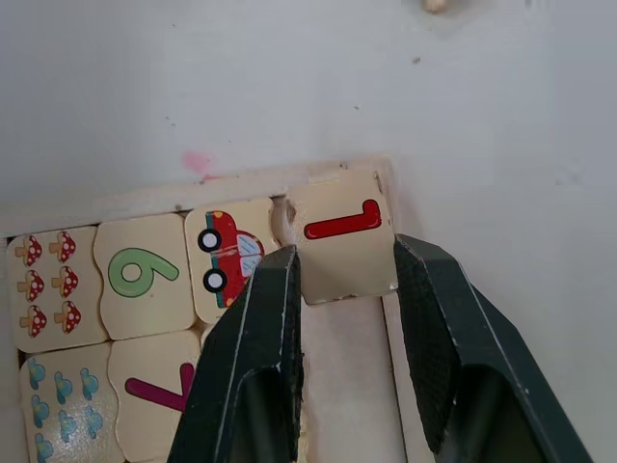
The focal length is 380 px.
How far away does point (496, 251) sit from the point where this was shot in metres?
~0.114m.
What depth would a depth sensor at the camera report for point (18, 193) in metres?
~0.118m.
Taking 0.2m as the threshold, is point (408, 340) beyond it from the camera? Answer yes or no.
No.
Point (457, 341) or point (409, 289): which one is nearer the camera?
Point (457, 341).
